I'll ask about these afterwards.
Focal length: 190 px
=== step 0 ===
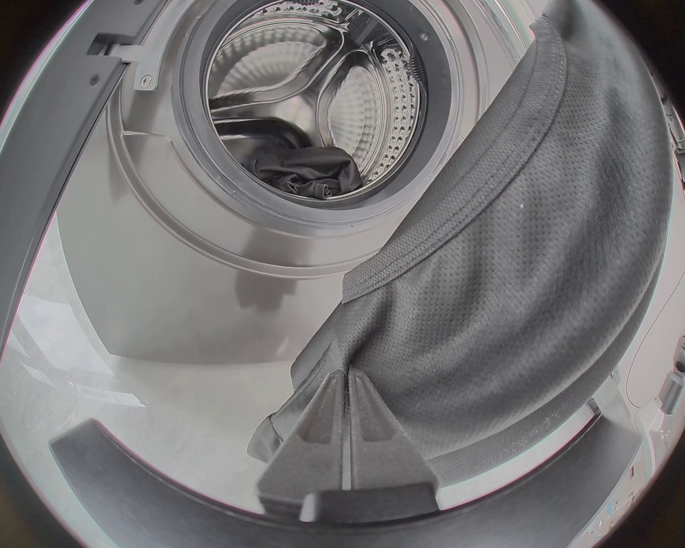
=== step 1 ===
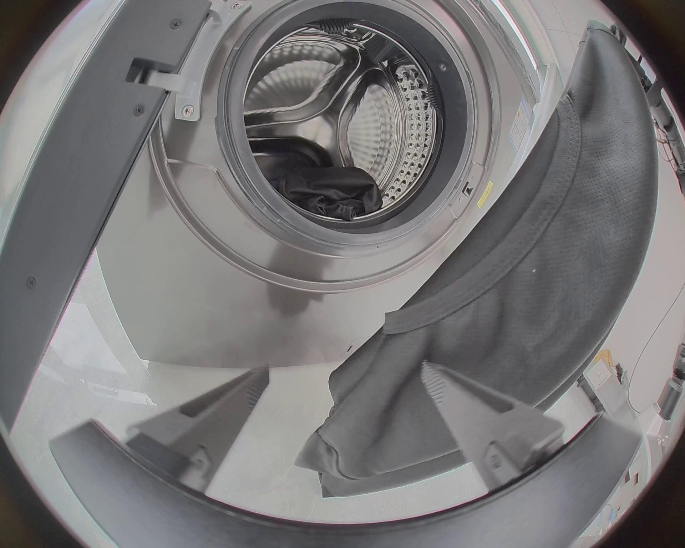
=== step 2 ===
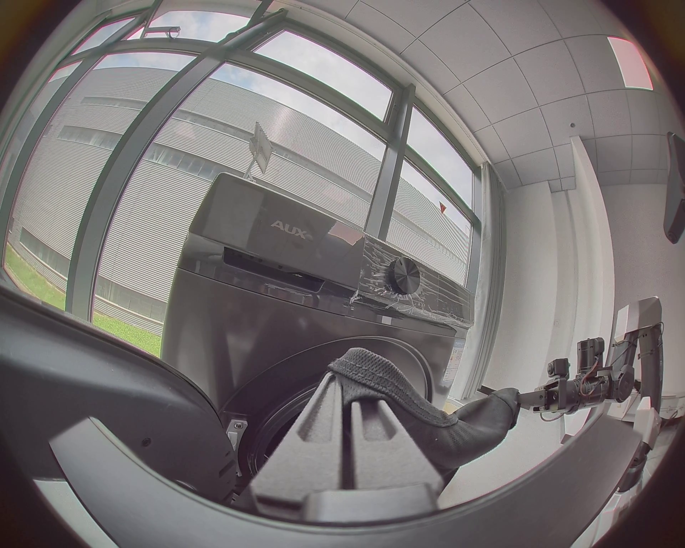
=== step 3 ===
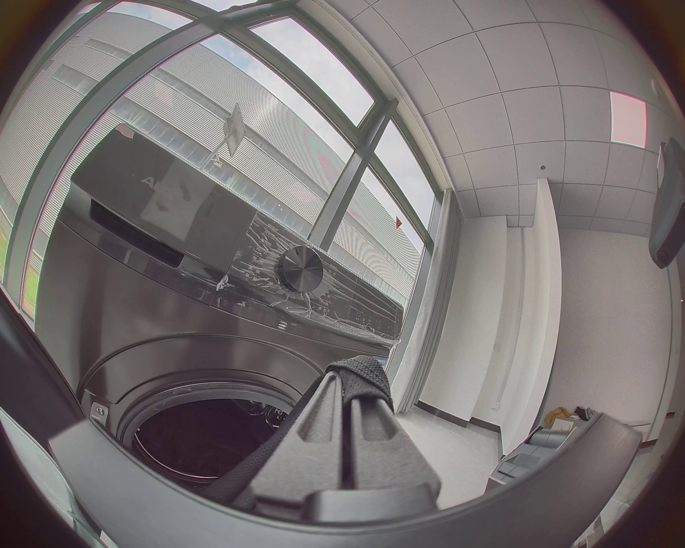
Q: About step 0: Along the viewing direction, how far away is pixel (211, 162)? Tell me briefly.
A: Looking through the camera, pixel (211, 162) is about 126 mm away.
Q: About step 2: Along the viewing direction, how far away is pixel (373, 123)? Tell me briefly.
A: Pixel (373, 123) sits 1146 mm from the camera.
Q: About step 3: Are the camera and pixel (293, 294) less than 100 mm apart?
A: No
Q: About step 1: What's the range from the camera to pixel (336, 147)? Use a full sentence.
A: Relative to the camera, pixel (336, 147) sits at a depth of 399 mm.
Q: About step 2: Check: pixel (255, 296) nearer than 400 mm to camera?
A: Yes
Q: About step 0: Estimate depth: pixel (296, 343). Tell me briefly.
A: The image puts pixel (296, 343) at a depth of 325 mm.
